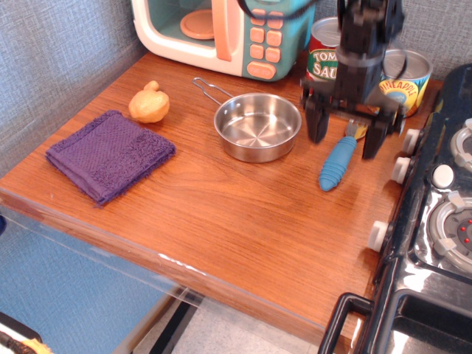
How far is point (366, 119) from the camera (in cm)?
42.0
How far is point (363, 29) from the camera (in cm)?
35.8
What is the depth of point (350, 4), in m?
0.38
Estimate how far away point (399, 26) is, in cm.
37.3
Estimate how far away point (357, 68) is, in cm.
38.4
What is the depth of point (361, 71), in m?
0.38
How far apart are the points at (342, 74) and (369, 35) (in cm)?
4.7
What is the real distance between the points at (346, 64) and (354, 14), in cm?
4.0
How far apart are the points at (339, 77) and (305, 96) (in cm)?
5.1
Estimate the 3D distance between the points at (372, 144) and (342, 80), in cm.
7.0
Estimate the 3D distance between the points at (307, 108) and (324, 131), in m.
0.05
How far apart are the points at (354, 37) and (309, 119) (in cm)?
9.9
